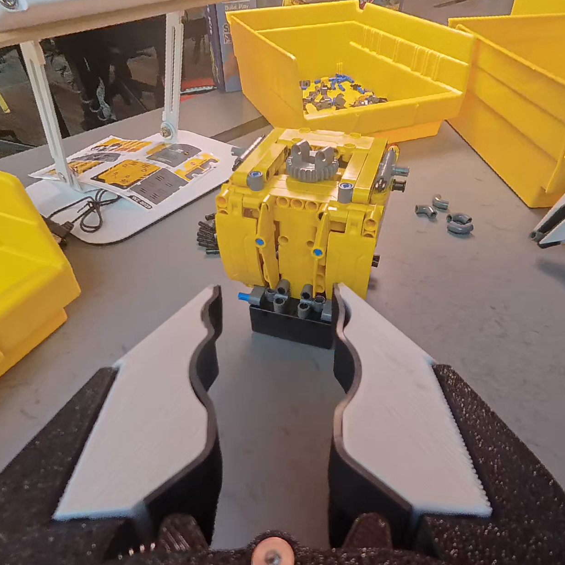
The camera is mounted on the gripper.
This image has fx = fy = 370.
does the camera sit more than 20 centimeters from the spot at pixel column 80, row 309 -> Yes
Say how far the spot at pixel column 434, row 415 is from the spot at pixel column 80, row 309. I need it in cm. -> Approximately 27.3 centimeters.
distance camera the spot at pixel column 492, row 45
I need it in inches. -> The spot at pixel column 492, row 45 sits about 16.1 inches away.
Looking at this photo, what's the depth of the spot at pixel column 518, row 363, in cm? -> The depth is 23.1 centimeters.
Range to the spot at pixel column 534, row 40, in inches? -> Roughly 20.4 inches.
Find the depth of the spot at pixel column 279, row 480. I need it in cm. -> The camera is 18.0 centimeters from the spot at pixel column 279, row 480.
